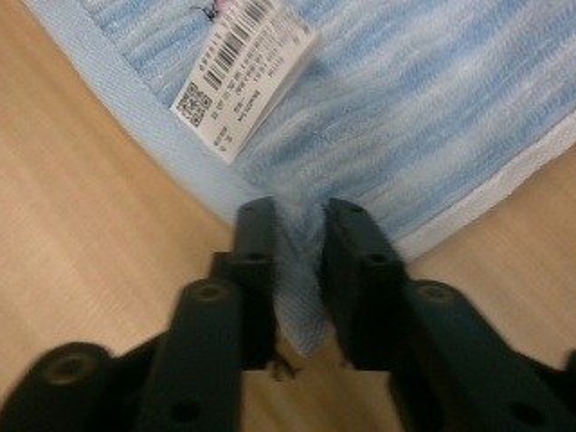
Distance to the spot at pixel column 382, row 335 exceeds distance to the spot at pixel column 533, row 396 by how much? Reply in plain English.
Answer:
The front-to-back separation from the spot at pixel column 533, row 396 back to the spot at pixel column 382, row 335 is 1.1in.
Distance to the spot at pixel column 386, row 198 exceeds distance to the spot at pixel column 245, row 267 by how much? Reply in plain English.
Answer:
The front-to-back separation from the spot at pixel column 245, row 267 back to the spot at pixel column 386, row 198 is 1.2in.
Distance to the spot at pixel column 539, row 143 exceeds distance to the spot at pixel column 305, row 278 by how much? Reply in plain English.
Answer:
The front-to-back separation from the spot at pixel column 305, row 278 back to the spot at pixel column 539, row 143 is 1.0in.
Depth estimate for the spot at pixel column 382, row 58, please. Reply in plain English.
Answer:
From where the picture was taken, the spot at pixel column 382, row 58 is about 4.4in away.
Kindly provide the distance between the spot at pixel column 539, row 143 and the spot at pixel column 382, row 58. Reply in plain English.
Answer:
The segment joining the spot at pixel column 539, row 143 and the spot at pixel column 382, row 58 has a length of 2.2in.
